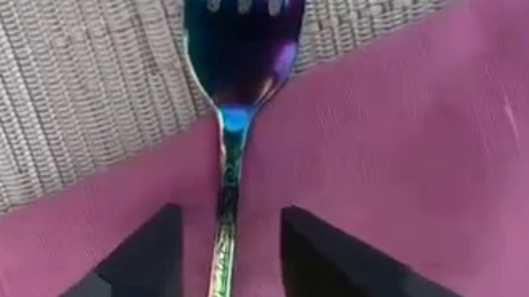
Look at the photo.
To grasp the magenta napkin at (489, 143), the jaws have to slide right.
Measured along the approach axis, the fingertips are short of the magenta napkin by 2.0 cm.
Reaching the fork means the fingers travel 0.0 cm left, 3.9 cm up and 0.9 cm forward.
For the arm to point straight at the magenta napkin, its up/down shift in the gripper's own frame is 1.3 cm up.
